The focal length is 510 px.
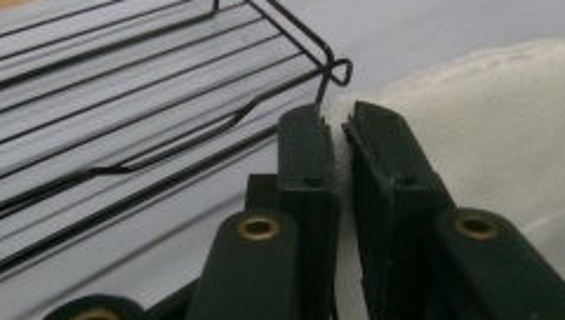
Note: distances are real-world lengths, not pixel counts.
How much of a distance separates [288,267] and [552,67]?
3.29 inches

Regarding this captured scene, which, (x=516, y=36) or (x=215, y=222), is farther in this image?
(x=516, y=36)

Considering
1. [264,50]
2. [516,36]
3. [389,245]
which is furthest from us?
[516,36]

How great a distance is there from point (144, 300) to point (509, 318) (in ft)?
0.592

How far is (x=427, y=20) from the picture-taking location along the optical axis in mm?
367

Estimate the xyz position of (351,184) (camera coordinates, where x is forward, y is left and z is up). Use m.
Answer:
(0.094, -0.013, -0.004)

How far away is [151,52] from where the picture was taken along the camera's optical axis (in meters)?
0.305

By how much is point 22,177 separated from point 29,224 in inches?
1.05

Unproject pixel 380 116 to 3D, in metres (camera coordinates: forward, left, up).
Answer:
(0.096, -0.018, 0.008)

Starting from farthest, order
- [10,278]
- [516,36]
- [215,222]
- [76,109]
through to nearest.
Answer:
[516,36] > [76,109] > [215,222] > [10,278]

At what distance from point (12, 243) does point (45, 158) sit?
0.150ft

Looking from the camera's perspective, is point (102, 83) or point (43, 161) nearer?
point (43, 161)

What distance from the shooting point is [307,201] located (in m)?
0.078

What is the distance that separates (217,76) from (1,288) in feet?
0.509

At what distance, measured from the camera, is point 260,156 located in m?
0.264

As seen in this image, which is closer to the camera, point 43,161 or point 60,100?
point 43,161

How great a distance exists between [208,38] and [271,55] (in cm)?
4.2

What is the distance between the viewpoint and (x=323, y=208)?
78mm

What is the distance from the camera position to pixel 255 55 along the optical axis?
1.036ft

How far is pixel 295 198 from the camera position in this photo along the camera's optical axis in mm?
77

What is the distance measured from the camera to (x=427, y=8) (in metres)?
0.378

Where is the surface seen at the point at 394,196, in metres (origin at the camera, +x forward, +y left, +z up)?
(0.074, -0.016, -0.005)

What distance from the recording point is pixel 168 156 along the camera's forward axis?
0.809 ft
